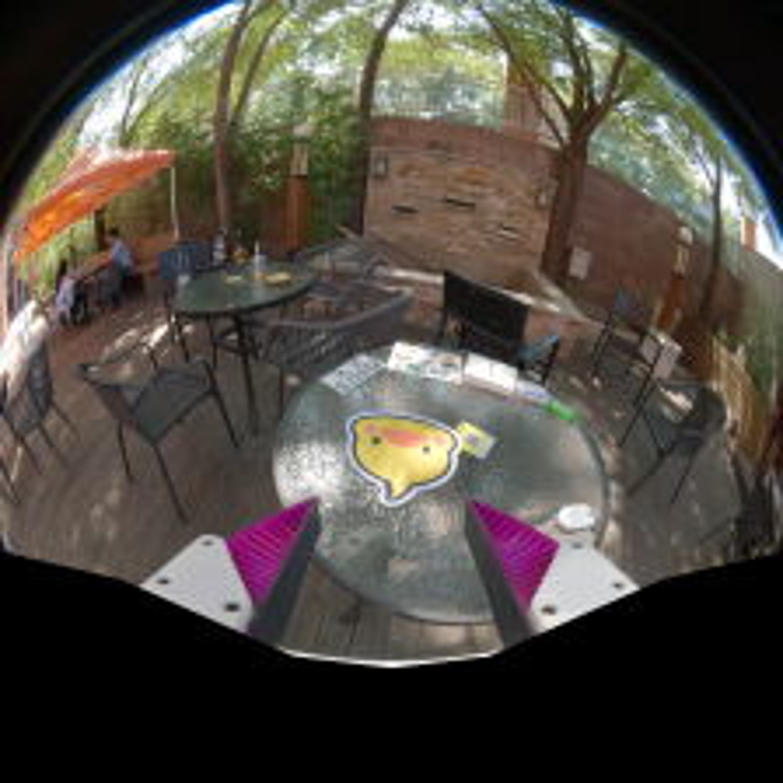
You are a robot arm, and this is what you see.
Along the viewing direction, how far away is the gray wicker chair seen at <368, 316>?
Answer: Looks like 1034 mm.
